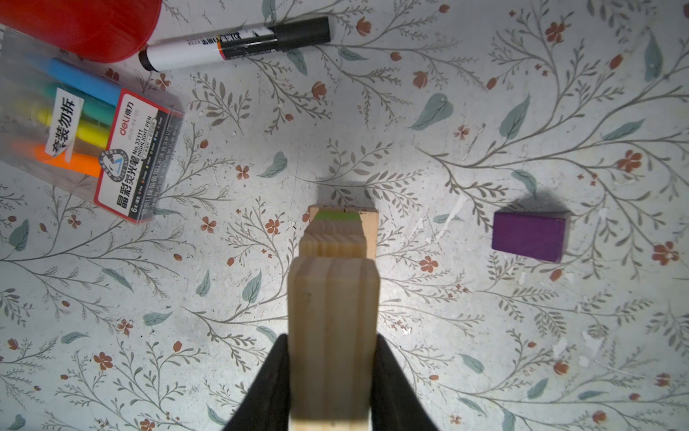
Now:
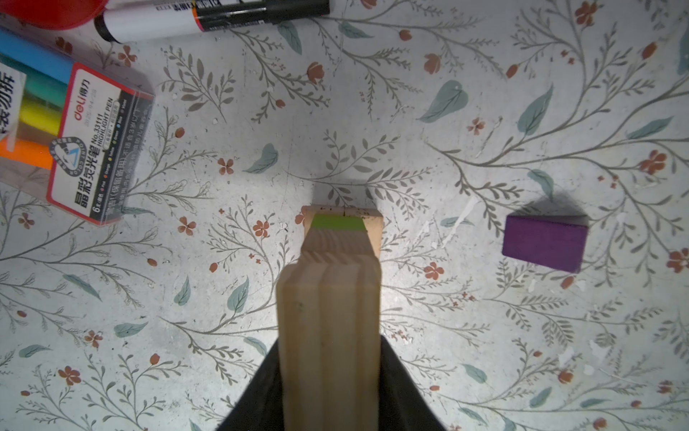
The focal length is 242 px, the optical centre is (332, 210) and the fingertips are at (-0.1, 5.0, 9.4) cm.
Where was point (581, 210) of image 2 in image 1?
[564, 207]
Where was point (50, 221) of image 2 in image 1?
[94, 222]
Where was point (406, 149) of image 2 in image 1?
[400, 154]
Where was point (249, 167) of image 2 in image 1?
[262, 172]
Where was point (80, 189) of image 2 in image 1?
[122, 192]
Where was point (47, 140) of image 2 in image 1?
[97, 153]
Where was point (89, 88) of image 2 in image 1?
[133, 109]
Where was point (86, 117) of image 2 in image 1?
[129, 133]
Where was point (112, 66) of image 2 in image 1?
[150, 90]
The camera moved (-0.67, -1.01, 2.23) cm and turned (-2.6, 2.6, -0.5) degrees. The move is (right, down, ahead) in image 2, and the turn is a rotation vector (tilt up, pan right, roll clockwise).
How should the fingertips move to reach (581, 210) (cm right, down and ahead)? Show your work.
Match in image 1: (564, 207)
Lens distortion: small
Corrected for the turn = (564, 207) rotated by (2.6, -2.6, 0.5) degrees = (544, 198)
Disparity in x = 544 - 581 = -37 px
Pixels from centre = 544 - 332 = 212 px
Depth = (focal length * move right - pixels from centre * move ahead) / disparity = (242 * (-0.67) - 212 * 2.23) / (-37) = (-162.14 - 472.76) / (-37) = -634.9 / (-37) = 17.2 cm
Right of the camera = (x - centre x) * depth / focal length = (581 - 332) * 17.2 / 242 = 17.7 cm
Down from the camera = (y - centre y) * depth / focal length = (210 - 210) * 17.2 / 242 = 0.0 cm
From the fingertips = (right, down, depth) - fingertips = (17.7, 0.0, 17.2) - (-0.1, 5.0, 9.4) = (17.8, -5.0, 7.8) cm
Between the fingers? no
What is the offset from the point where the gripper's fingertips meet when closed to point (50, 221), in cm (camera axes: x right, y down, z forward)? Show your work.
Match in image 1: (94, 222)
Lens distortion: small
Corrected for the turn = (94, 222) rotated by (2.6, -2.6, 0.5) degrees = (72, 209)
Disparity in x = 72 - 50 = 22 px
Pixels from centre = 72 - 332 = -260 px
Depth = (focal length * move right - pixels from centre * move ahead) / disparity = (242 * (-0.67) - (-260) * 2.23) / 22 = (-162.14 - (-579.8)) / 22 = 417.66 / 22 = 19.0 cm
Right of the camera = (x - centre x) * depth / focal length = (50 - 332) * 19.0 / 242 = -22.1 cm
Down from the camera = (y - centre y) * depth / focal length = (221 - 210) * 19.0 / 242 = 0.9 cm
From the fingertips = (right, down, depth) - fingertips = (-22.1, 0.9, 19.0) - (-0.1, 5.0, 9.4) = (-22.0, -4.1, 9.6) cm
Between the fingers? no
